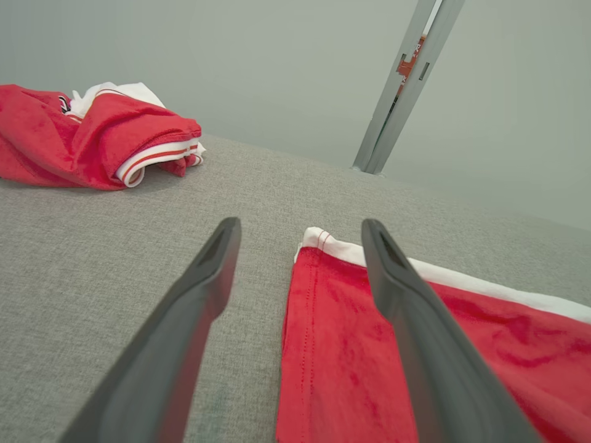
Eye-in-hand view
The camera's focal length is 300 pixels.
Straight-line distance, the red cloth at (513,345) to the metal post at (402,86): 56.6 centimetres.
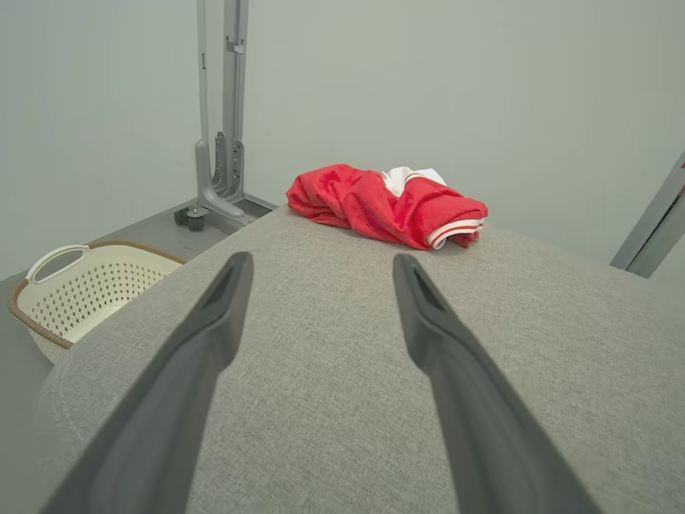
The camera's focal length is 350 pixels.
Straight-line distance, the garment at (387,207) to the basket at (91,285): 61.9 centimetres.
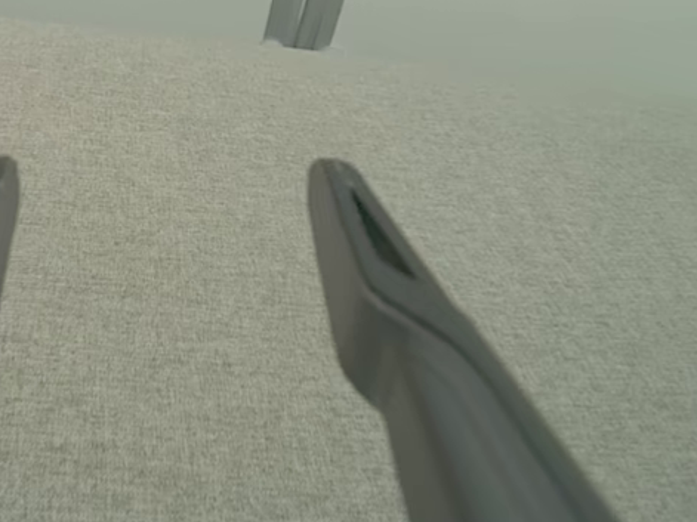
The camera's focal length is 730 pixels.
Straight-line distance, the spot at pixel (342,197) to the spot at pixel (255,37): 69.3 centimetres.
